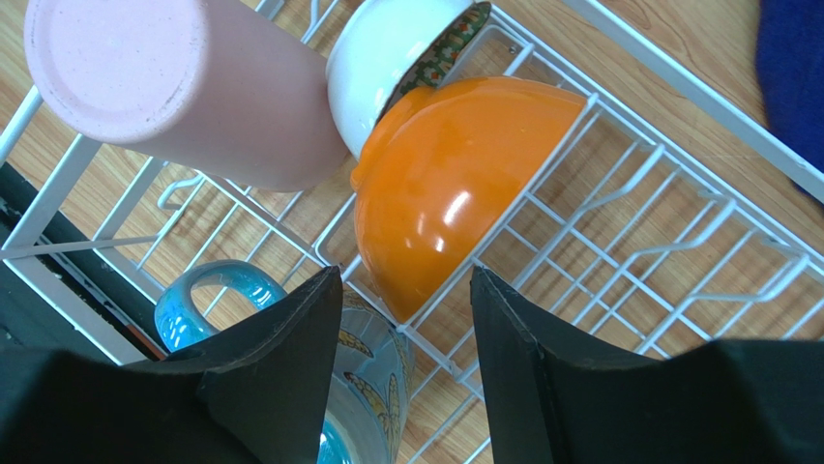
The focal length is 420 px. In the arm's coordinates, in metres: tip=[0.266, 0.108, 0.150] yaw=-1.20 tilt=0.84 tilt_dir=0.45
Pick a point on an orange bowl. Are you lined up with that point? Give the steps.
Orange bowl: at (461, 142)
Where the gripper would land if lowered straight down: (405, 278)
Gap right in the picture: about 0.019 m
Gap up in the picture: about 0.046 m
Picture right, in the arm's axes = (cos(yaw), sin(yaw)) = (cos(-1.20), sin(-1.20)) = (0.362, -0.932)
Picture up, in the arm's axes = (-sin(yaw), cos(yaw)) = (0.932, 0.362)
Move = gap right * picture right + gap up * picture up = 0.019 * (0.362, -0.932) + 0.046 * (0.932, 0.362) = (0.050, -0.001) m
Target = tip + move = (0.266, 0.108) + (0.050, -0.001) = (0.316, 0.107) m
Distance to move = sqrt(0.050^2 + (-0.001)^2) = 0.050 m
Lined up (within 0.02 m)? 0.050 >= 0.02, so no
